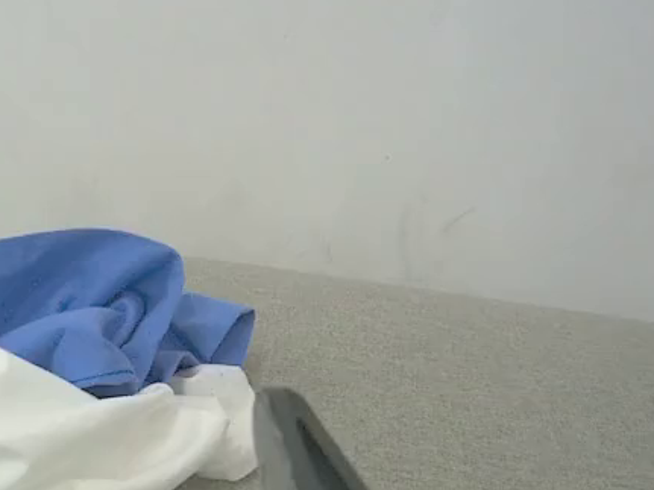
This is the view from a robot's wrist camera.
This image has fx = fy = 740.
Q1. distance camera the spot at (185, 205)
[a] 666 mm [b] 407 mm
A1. [a]

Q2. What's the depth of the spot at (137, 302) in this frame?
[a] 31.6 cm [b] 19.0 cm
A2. [a]

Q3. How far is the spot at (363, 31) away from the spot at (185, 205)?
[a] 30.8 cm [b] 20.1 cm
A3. [b]

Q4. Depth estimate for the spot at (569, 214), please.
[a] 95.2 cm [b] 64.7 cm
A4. [b]

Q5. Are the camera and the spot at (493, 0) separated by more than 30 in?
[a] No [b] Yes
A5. [a]

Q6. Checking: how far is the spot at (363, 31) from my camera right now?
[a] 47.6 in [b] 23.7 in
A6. [b]

